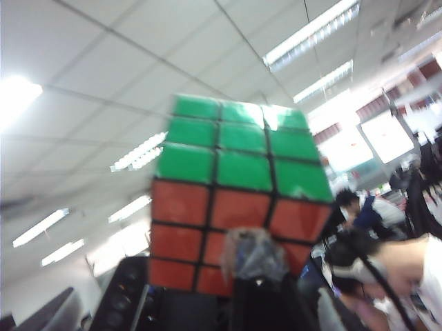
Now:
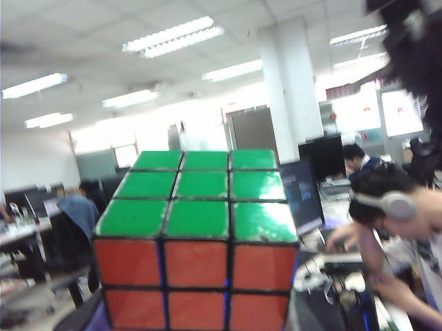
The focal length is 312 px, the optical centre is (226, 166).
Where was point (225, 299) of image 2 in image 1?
moved
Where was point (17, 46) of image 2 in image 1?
[16, 200]
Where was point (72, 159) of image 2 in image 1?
[91, 284]
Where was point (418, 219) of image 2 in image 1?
[392, 277]
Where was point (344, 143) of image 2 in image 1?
[335, 191]
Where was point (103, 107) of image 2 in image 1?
[109, 223]
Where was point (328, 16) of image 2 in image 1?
[281, 84]
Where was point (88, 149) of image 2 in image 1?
[107, 267]
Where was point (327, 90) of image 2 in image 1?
hidden
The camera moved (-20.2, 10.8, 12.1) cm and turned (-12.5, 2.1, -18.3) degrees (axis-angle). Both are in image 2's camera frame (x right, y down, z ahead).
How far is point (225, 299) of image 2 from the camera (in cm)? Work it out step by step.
In image 1: it moved, so can't triangulate
Depth by eye ≈ 9.3 cm
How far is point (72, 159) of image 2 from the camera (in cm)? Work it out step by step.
In image 1: (91, 284)
Lens distortion: small
Without the rotation = (91, 284) rotated by (12.5, -2.1, 18.3) degrees = (64, 166)
Shift in x = 64 − 72 = -8 px, too small to triangulate
Depth by eye ≈ 594.9 cm
